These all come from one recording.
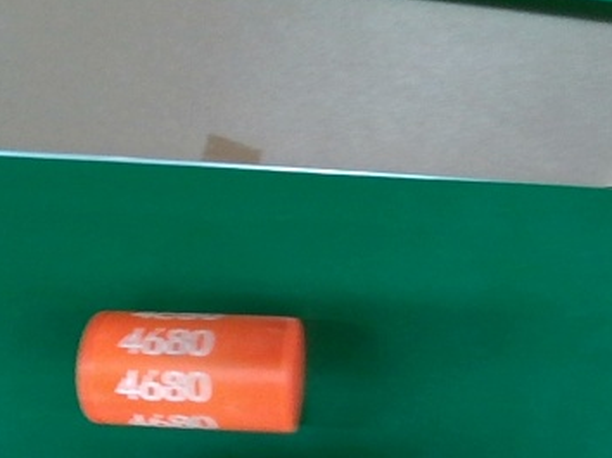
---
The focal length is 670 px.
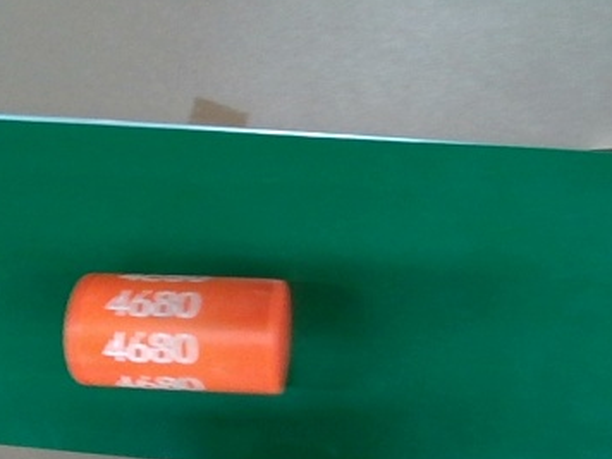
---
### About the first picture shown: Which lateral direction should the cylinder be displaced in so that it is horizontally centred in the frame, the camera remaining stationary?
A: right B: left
A

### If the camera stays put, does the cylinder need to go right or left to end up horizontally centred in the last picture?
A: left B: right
B

